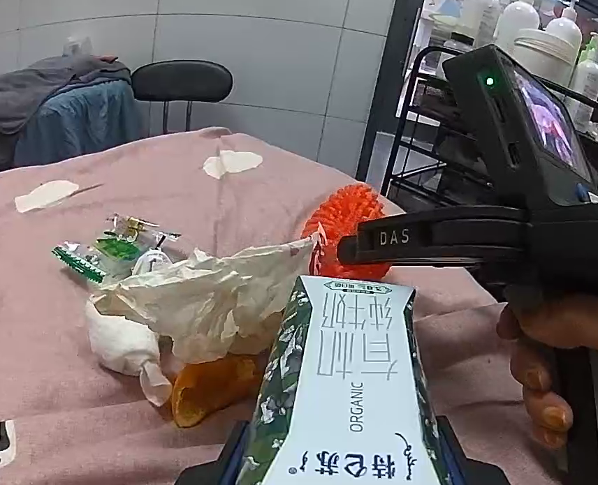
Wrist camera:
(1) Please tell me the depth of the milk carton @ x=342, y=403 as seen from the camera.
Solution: Roughly 91 mm.
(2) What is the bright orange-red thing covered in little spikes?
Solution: A spiky ball
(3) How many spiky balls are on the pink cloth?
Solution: One
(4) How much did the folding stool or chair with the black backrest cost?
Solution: Can't tell from the photo
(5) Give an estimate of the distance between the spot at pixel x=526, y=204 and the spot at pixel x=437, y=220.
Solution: Roughly 35 mm.
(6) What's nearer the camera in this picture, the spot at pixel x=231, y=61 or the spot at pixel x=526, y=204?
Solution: The spot at pixel x=526, y=204.
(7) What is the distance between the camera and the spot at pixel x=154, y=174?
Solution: Roughly 407 mm.
